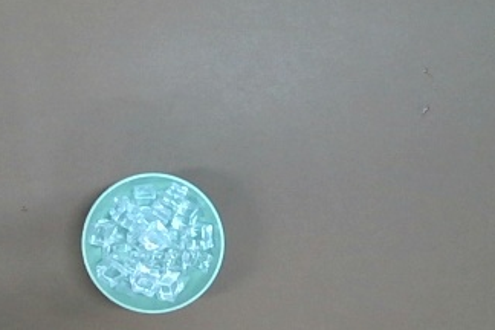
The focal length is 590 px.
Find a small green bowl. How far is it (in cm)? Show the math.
Location: (199, 281)
Edges: (152, 173), (152, 312)
Size in the image = 312 - 173 = 139 px
Real size: about 13.4 cm
Distance from the camera = focal length * real size / size in the image = 590 * 13.4 / 139 = 56.9 cm
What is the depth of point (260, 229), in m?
0.610
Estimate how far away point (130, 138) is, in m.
0.598
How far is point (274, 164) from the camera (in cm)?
60.3
